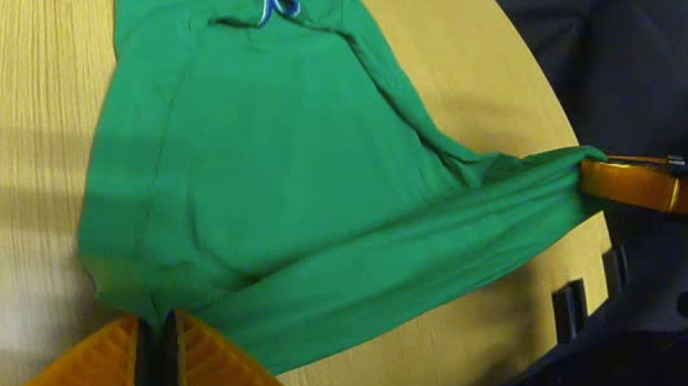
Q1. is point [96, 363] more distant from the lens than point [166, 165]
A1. No

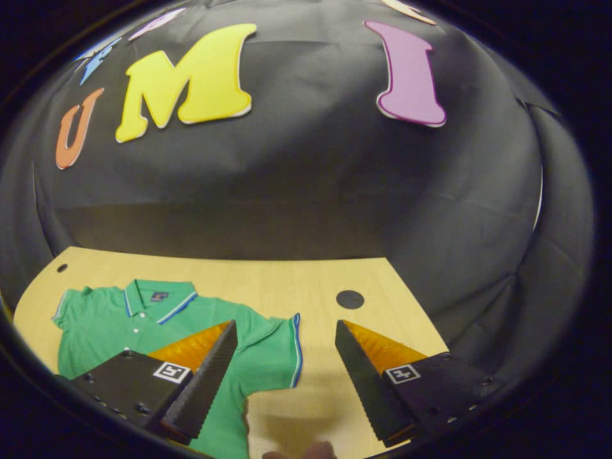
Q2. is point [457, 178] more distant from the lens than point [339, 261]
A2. No

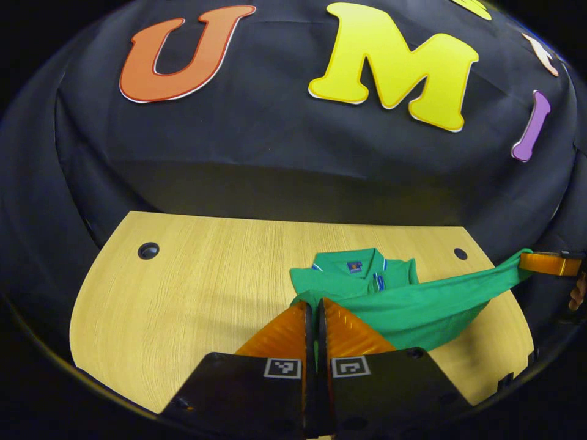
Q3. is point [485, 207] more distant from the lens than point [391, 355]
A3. Yes

